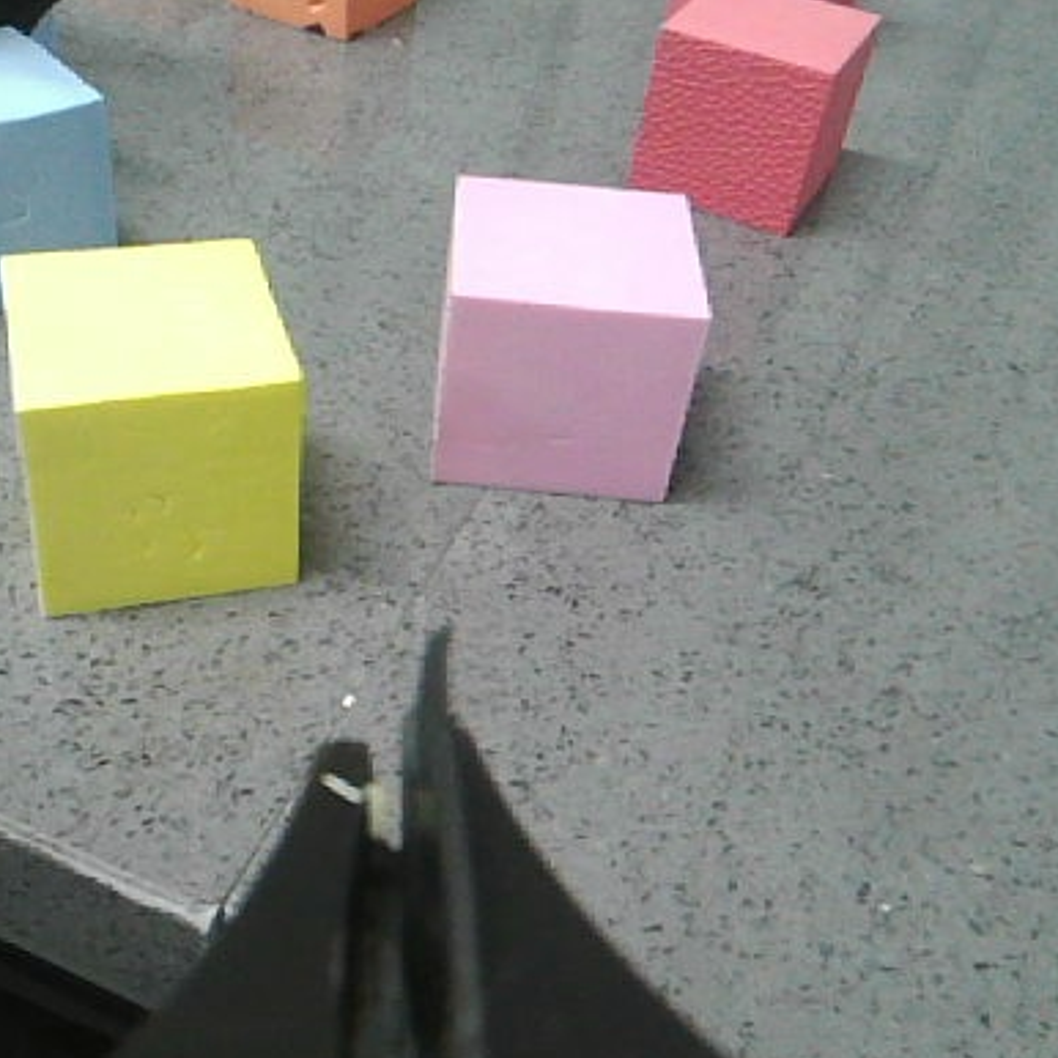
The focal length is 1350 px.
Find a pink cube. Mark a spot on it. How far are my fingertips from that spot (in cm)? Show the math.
Where the fingertips would meet: pixel (407, 840), depth ≈ 11.7 cm
Pink cube: pixel (579, 302), depth ≈ 32.1 cm
Forward = object depth - fingertip depth = 32.1 - 11.7 = 20.4 cm
Right of the fingertips ≈ 4.6 cm
Down from the fingertips ≈ -7.2 cm
Distance = sqrt(forward^2 + right^2 + down^2) = sqrt(20.4^2 + 4.6^2 + (-7.2)^2) = 22.1 cm
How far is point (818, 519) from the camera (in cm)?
35.9
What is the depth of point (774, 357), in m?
0.416
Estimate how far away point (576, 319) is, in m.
0.322
